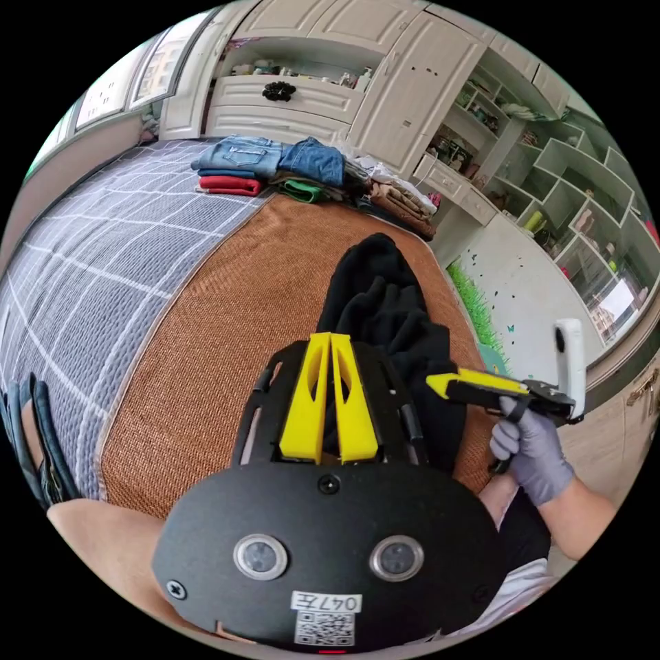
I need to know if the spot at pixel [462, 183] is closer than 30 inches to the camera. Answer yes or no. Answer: No
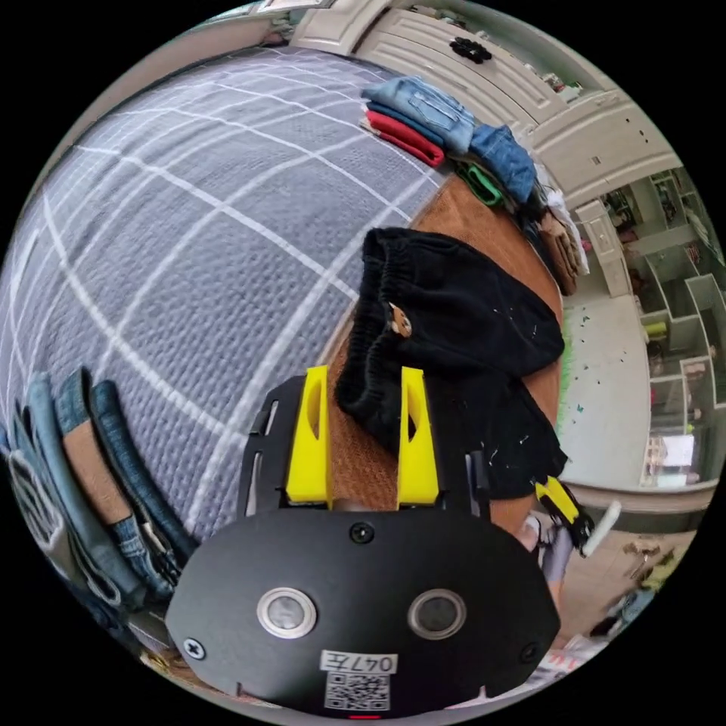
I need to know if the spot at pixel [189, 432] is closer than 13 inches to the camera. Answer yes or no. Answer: Yes
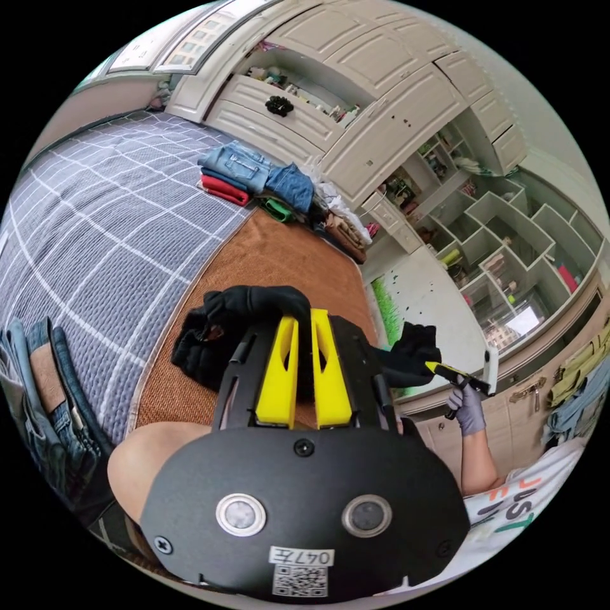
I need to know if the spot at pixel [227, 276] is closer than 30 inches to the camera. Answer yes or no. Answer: Yes
